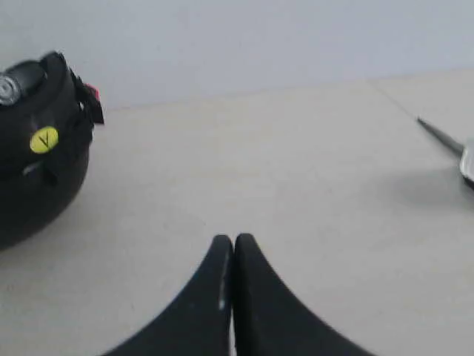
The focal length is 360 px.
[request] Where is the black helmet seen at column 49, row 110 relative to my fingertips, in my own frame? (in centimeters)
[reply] 15.7 centimeters to the left; 0.2 centimeters up; 21.2 centimeters forward
